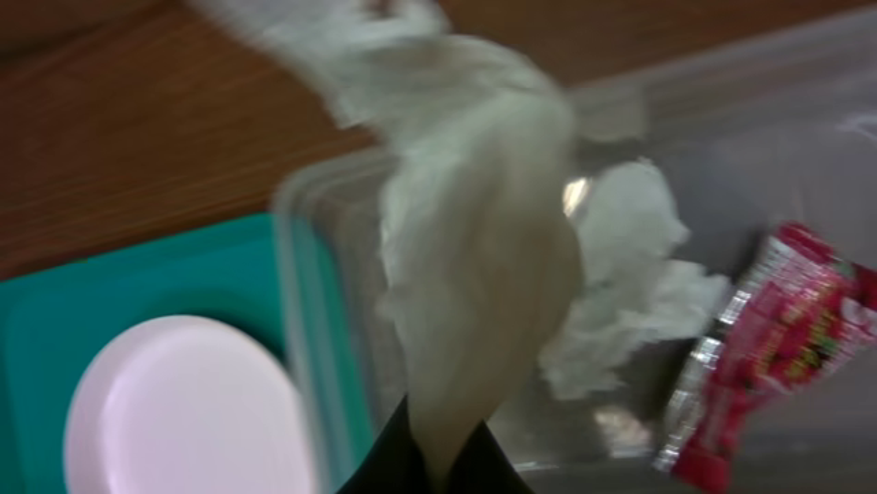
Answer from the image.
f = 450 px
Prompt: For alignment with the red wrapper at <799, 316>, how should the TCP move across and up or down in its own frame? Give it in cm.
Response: The alignment correction needed for the red wrapper at <799, 316> in the gripper's own frame is 17.6 centimeters right and 4.9 centimeters down.

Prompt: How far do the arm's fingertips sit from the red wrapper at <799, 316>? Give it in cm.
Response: The distance separating the red wrapper at <799, 316> from the fingertips is 21.3 centimeters.

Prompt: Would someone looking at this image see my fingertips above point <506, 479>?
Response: Yes.

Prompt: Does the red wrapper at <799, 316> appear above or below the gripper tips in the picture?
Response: In the picture, the red wrapper at <799, 316> is above the gripper tips.

